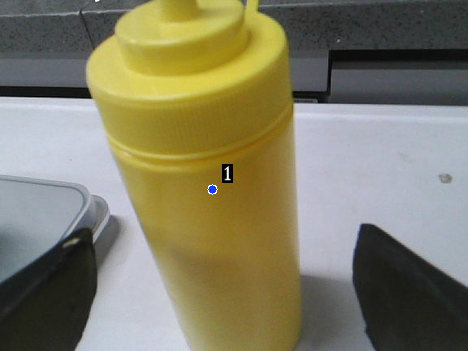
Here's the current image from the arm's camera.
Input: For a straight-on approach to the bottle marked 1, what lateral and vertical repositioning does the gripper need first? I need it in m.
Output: 0.006 m left and 0.021 m up, roughly.
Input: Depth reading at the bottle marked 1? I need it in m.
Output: The camera is 0.110 m from the bottle marked 1.
